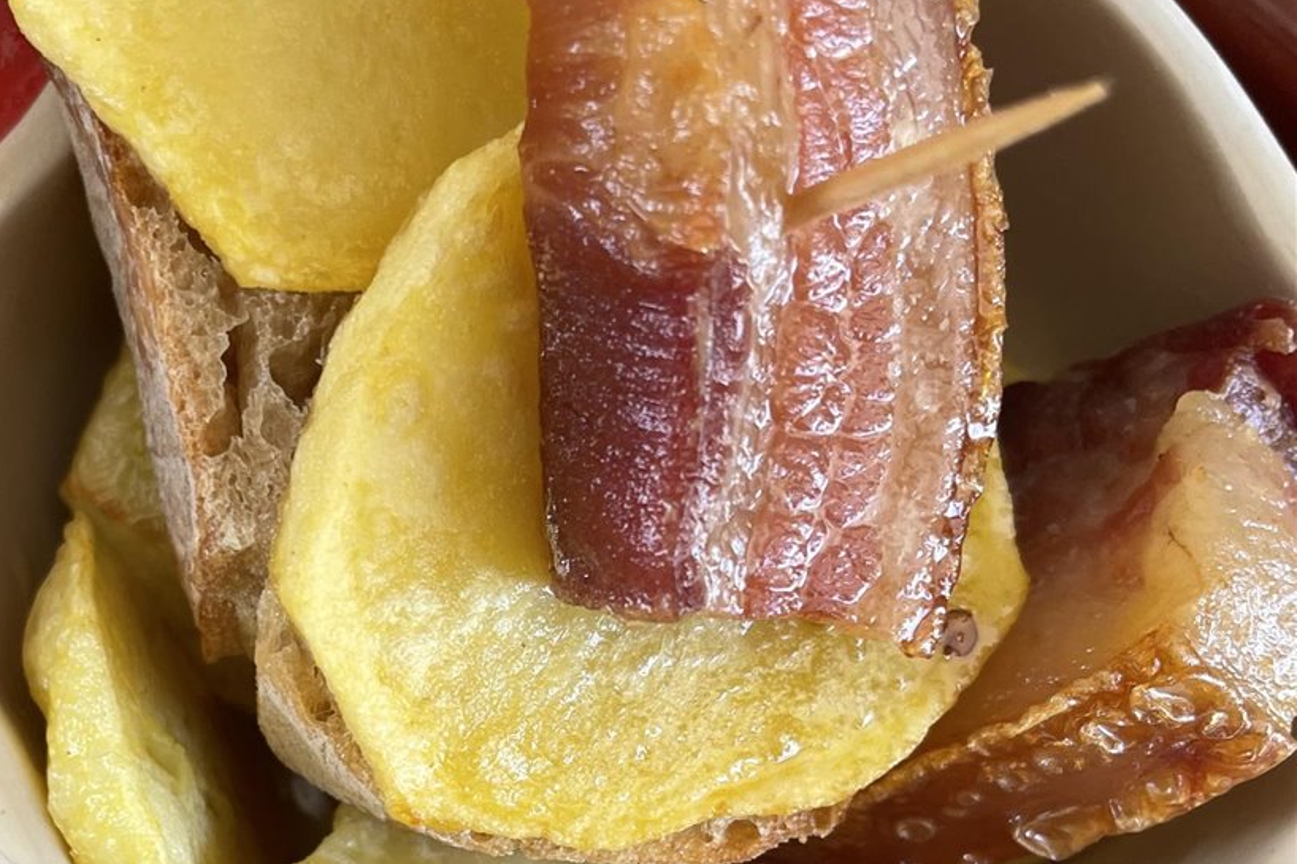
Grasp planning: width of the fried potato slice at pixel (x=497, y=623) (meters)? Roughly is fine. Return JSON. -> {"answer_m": 0.05}
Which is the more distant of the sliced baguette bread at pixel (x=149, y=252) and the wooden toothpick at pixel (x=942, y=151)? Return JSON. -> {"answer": "sliced baguette bread"}
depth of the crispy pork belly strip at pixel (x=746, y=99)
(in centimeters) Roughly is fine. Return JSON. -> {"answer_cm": 18}
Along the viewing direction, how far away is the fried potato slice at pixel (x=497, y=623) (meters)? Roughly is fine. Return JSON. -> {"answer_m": 0.20}
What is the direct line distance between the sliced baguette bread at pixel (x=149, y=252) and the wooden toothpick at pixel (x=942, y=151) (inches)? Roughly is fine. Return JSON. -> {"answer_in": 3}
